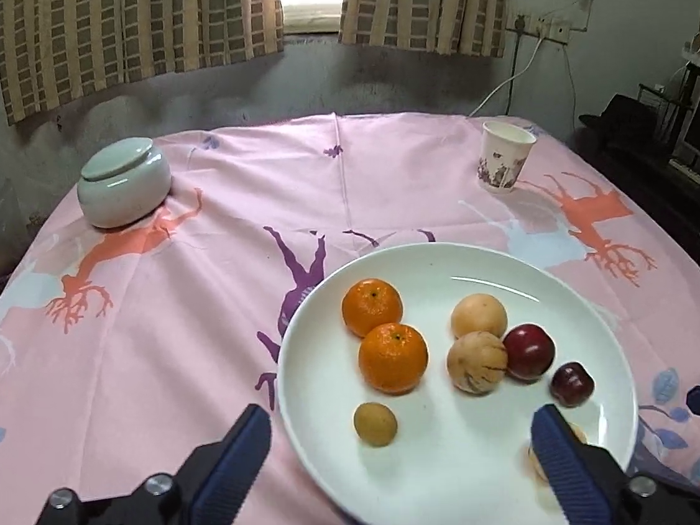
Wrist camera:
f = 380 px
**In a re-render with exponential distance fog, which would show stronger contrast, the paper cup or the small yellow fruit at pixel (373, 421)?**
the small yellow fruit

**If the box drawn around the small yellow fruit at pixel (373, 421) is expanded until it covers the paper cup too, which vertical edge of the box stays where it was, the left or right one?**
left

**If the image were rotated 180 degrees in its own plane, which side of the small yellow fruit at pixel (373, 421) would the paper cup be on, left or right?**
left

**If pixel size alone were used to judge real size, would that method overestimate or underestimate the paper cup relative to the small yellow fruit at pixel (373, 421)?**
underestimate

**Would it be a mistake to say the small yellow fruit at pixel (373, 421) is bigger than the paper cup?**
yes

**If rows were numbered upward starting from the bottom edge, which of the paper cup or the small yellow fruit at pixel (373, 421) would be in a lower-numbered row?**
the small yellow fruit

